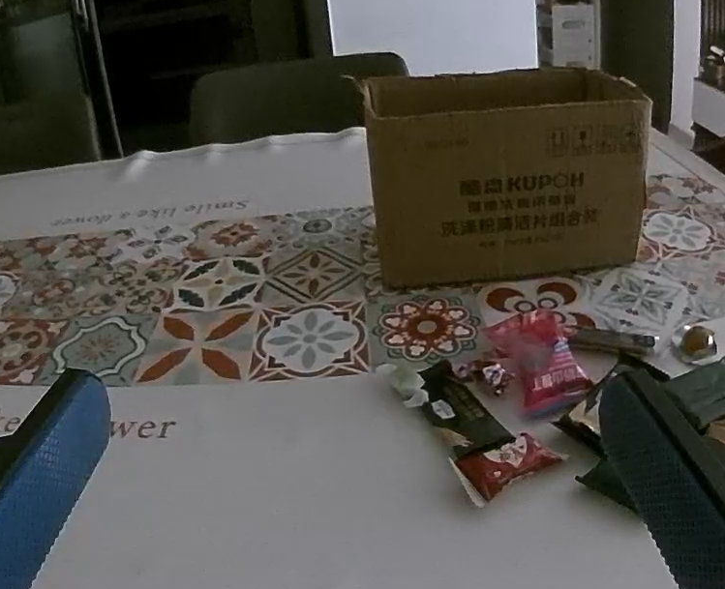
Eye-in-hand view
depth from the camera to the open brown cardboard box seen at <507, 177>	17.5 inches
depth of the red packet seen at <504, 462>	12.3 inches
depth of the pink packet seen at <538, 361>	14.7 inches
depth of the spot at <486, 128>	16.6 inches
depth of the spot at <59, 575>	11.0 inches
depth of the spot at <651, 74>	110.4 inches
